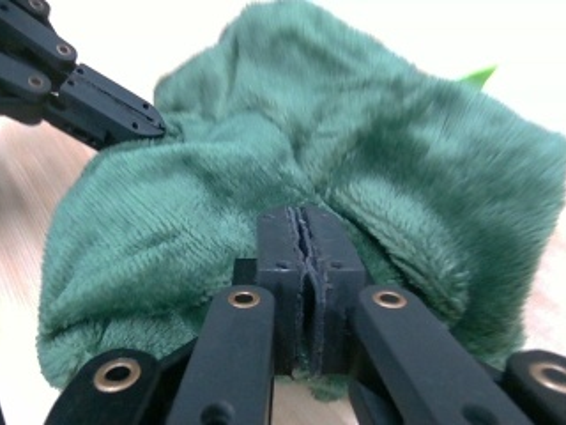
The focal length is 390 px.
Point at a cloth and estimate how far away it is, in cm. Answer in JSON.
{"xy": [310, 119], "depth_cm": 12.6}
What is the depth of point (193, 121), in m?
0.165
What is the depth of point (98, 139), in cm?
14.9
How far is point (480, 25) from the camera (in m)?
0.212
